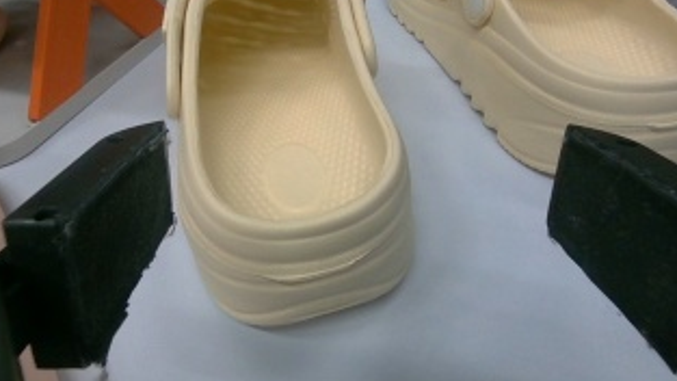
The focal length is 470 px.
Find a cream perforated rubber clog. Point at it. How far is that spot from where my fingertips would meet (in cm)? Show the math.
Where the fingertips would meet: pixel (350, 154), depth ≈ 11.2 cm
Cream perforated rubber clog: pixel (295, 204), depth ≈ 16.7 cm
Forward = object depth − fingertip depth = 16.7 − 11.2 = 5.5 cm
Right of the fingertips ≈ -1.5 cm
Down from the fingertips ≈ 2.1 cm
Distance = √(forward² + right² + down²) = √(5.5² + (-1.5)² + 2.1²) = 6.1 cm
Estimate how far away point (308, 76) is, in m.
0.242
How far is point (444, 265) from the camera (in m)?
0.181
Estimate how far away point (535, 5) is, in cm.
29.6
